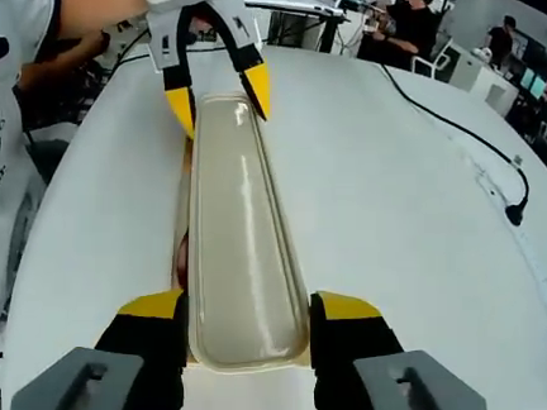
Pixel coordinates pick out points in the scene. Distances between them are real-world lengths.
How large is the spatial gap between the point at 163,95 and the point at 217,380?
338 mm

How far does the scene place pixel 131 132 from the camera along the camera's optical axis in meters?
0.262

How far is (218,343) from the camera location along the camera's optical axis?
10.5 centimetres

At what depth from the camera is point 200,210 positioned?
15.4cm

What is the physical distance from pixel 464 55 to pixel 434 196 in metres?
3.370

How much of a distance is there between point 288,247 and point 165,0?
21.2cm

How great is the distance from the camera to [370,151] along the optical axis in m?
0.319

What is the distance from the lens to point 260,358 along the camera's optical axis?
4.05 inches

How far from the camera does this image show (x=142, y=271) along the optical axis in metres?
0.170

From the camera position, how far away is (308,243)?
0.215 m

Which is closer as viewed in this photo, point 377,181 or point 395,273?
point 395,273

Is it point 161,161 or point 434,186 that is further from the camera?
point 434,186

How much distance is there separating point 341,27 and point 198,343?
207.7 centimetres

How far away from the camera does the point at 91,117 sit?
267 mm

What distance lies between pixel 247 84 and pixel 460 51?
11.676ft

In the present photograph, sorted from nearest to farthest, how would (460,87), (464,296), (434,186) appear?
(464,296)
(434,186)
(460,87)

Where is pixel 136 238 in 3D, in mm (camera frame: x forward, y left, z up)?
(185, 104, -28)

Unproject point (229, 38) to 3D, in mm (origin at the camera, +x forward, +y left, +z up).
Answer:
(203, 37, 148)

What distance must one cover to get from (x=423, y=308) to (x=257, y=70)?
0.250 metres

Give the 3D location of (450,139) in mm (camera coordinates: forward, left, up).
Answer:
(408, -331, 109)

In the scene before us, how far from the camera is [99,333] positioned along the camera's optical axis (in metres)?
0.133

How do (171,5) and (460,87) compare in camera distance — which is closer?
(171,5)

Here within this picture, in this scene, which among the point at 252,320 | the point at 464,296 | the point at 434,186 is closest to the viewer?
the point at 252,320
